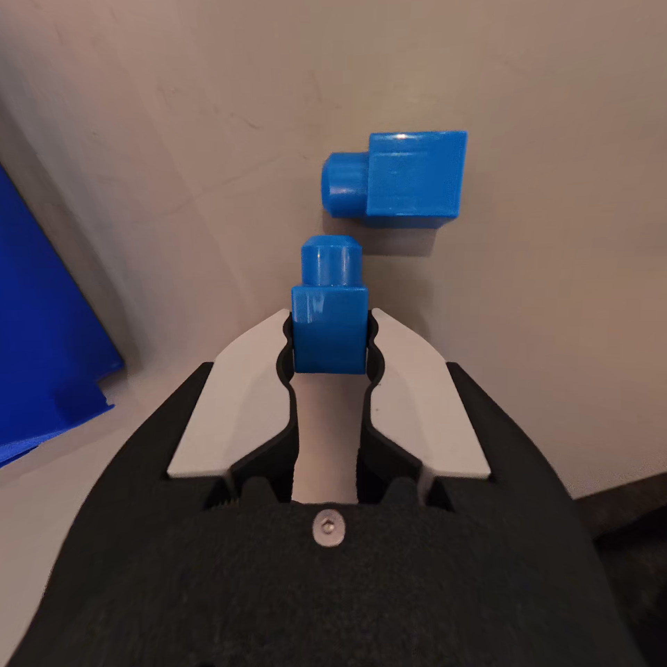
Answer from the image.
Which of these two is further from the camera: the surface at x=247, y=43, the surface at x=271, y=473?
The surface at x=247, y=43

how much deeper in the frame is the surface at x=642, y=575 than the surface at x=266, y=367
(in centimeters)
About 13.8 cm

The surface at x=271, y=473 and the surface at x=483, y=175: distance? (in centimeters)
About 15.9 cm

